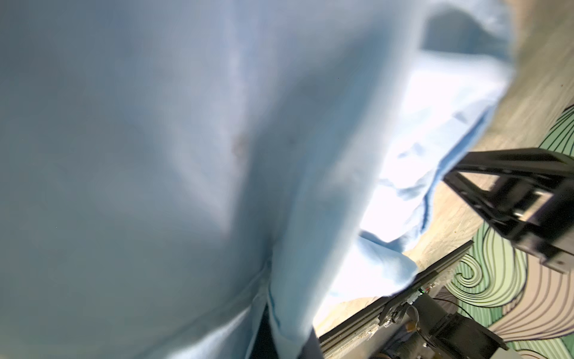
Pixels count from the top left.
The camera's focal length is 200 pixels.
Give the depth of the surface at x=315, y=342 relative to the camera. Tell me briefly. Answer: I'd say 2.5in.
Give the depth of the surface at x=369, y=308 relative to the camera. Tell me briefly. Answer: I'd say 14.2in.
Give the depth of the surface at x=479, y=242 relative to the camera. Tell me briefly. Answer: I'd say 23.0in.
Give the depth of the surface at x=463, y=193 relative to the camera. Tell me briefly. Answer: I'd say 7.1in.
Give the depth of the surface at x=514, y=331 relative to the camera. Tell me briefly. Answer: I'd say 21.7in.
